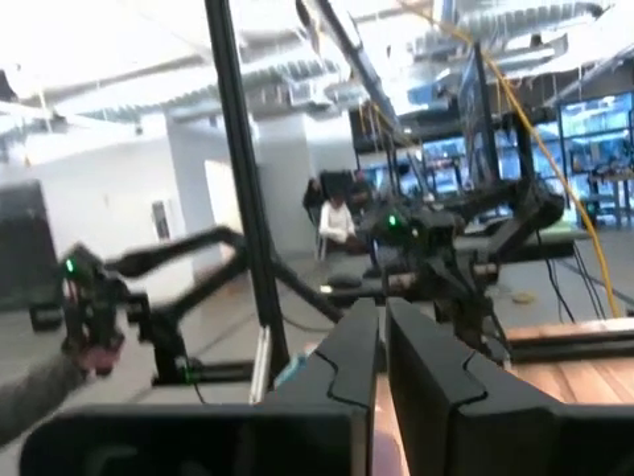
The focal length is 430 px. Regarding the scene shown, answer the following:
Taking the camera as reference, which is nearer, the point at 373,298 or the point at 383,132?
the point at 373,298

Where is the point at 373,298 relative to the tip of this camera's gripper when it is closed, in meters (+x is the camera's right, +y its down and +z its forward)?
(0.142, 0.150, 1.088)

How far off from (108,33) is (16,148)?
1830 mm

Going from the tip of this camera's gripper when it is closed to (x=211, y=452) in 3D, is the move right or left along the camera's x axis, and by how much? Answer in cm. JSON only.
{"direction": "left", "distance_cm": 2.7}

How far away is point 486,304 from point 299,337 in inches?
15.59

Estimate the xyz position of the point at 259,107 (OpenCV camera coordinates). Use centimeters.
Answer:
(-70.7, -162.9, 541.4)

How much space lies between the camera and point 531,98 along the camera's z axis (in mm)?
5385

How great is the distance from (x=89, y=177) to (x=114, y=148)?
0.42 meters

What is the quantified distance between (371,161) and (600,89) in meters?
2.96

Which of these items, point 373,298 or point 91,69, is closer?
point 373,298

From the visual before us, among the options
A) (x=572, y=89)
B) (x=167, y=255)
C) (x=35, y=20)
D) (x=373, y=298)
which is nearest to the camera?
(x=167, y=255)

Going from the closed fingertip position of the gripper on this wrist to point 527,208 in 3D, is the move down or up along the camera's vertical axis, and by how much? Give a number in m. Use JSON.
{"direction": "up", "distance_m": 0.073}

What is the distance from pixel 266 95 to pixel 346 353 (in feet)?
18.66

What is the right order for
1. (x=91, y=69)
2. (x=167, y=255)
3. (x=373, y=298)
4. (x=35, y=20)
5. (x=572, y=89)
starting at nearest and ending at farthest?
(x=167, y=255), (x=373, y=298), (x=35, y=20), (x=91, y=69), (x=572, y=89)

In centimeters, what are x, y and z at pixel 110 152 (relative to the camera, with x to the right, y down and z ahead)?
(-231.3, -95.9, 495.3)

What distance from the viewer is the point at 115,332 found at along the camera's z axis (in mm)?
763

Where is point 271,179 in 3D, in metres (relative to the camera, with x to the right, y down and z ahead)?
(-0.564, -0.744, 5.472)

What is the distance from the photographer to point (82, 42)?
12.873ft

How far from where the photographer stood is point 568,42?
5014mm

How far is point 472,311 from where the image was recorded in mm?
700

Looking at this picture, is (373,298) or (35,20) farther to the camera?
(35,20)

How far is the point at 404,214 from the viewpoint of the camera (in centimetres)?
65.9

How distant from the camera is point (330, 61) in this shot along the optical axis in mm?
4781

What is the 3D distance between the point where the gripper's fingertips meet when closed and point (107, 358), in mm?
758

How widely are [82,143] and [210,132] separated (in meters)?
1.41

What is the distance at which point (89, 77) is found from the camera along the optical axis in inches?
172.94

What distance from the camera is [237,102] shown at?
75.5cm
